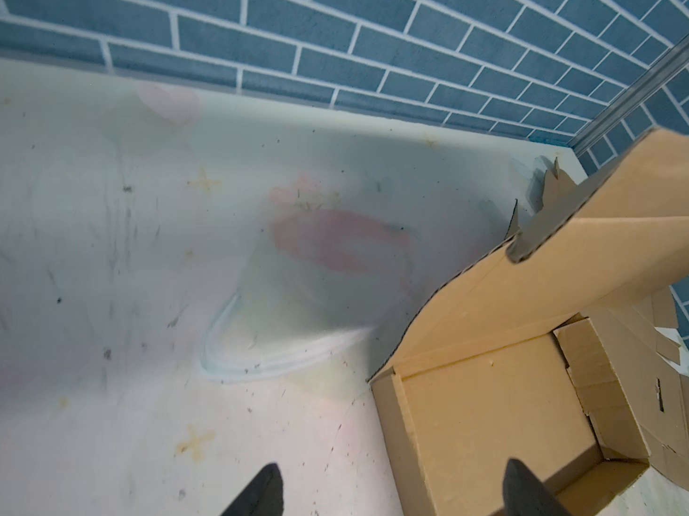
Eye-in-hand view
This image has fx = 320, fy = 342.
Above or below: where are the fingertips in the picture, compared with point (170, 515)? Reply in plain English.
In the picture, the fingertips are above point (170, 515).
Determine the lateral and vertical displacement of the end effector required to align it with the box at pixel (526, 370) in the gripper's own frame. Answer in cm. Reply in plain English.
Aligning the claw with the box at pixel (526, 370) in gripper coordinates takes 17.6 centimeters right and 17.4 centimeters down.
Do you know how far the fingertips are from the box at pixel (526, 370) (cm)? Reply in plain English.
The straight-line distance between the gripper tips and the box at pixel (526, 370) is 35.4 centimeters.
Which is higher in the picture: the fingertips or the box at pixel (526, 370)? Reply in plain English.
In the picture, the box at pixel (526, 370) appears higher than the fingertips.
